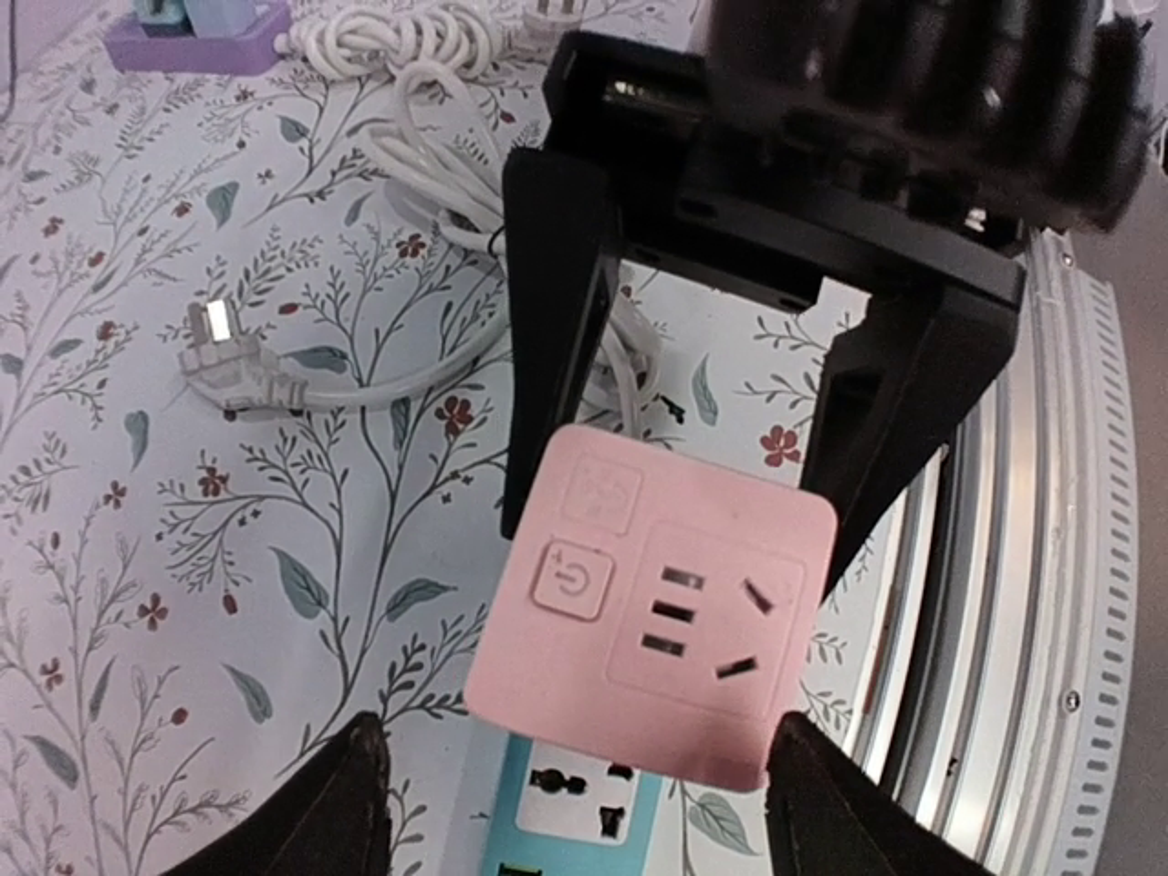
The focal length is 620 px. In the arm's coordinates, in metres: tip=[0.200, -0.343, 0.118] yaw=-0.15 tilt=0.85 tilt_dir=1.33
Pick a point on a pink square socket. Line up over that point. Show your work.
Pink square socket: pixel (646, 637)
Spot straight below the gripper: (575, 747)
Error right in the picture ≈ 0.012 m
Error up in the picture ≈ 0.019 m
Picture right, in the arm's axes = (cos(yaw), sin(yaw)) = (cos(-0.15), sin(-0.15)) = (0.989, -0.149)
Picture up, in the arm's axes = (-sin(yaw), cos(yaw)) = (0.149, 0.989)
Move = error right * picture right + error up * picture up = 0.012 * (0.989, -0.149) + 0.019 * (0.149, 0.989) = (0.015, 0.017) m
New position = tip + move = (0.200, -0.343) + (0.015, 0.017) = (0.215, -0.326) m
Length of the move = sqrt(0.015^2 + 0.017^2) = 0.023 m
Lined up before moving (within 0.02 m)? 0.023 >= 0.02, so no
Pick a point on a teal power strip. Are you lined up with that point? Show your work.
Teal power strip: pixel (573, 813)
Spot straight below the gripper: (575, 747)
Error right in the picture ≈ 0.006 m
Error up in the picture ≈ -0.029 m
Picture right, in the arm's axes = (cos(yaw), sin(yaw)) = (cos(-0.15), sin(-0.15)) = (0.989, -0.149)
Picture up, in the arm's axes = (-sin(yaw), cos(yaw)) = (0.149, 0.989)
Move = error right * picture right + error up * picture up = 0.006 * (0.989, -0.149) + (-0.029) * (0.149, 0.989) = (0.002, -0.030) m
New position = tip + move = (0.200, -0.343) + (0.002, -0.030) = (0.202, -0.373) m
Length of the move = sqrt(0.002^2 + (-0.030)^2) = 0.030 m
Lined up (within 0.02 m)? 0.030 >= 0.02, so no
